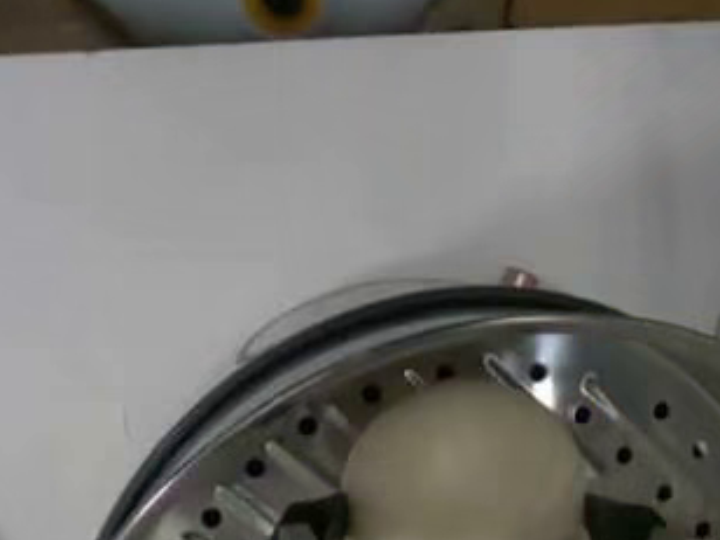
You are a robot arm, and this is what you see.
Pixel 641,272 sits 17.3 inches from the camera.
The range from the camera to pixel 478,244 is 16.8 inches.
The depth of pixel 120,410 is 15.9 inches.
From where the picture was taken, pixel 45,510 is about 15.8 inches away.
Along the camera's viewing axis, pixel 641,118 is 17.2 inches out.
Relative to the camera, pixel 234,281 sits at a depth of 16.1 inches.
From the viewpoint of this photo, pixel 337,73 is 16.3 inches away.
